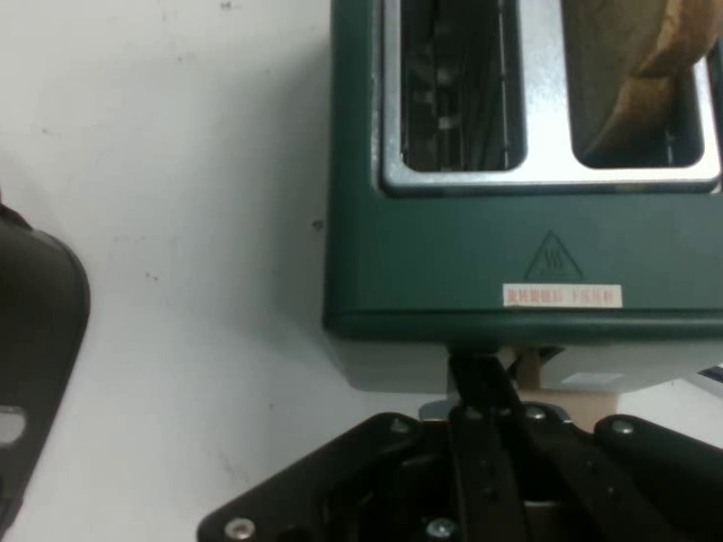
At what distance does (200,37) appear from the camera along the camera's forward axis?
0.39 m

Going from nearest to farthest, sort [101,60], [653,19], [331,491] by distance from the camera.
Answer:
[331,491]
[653,19]
[101,60]

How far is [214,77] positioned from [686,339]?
0.956ft

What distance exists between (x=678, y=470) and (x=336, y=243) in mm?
96

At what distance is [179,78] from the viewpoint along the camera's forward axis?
0.38 m

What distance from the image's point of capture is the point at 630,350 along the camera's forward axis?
183mm

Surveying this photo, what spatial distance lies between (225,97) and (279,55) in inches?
1.51

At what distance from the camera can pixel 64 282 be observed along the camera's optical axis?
0.34 m

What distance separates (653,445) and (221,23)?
0.34 metres

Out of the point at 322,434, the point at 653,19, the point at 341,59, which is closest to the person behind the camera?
the point at 653,19

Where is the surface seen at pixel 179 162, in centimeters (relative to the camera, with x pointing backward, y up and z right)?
(-36.6, 5.8, -9.8)

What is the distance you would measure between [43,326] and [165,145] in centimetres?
11.4

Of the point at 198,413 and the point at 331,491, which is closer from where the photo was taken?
the point at 331,491

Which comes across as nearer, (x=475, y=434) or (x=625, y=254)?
(x=475, y=434)

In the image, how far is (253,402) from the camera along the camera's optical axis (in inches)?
12.88

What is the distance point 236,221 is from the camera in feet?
1.16

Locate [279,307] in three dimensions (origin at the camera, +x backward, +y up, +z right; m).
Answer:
(-0.340, -0.019, -0.041)

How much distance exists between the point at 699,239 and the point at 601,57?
55 mm

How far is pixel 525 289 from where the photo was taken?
0.17 metres

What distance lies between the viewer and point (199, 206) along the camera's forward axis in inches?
14.09

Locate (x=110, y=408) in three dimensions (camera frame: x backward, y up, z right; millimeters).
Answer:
(-330, -66, -121)

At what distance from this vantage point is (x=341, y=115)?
0.626ft
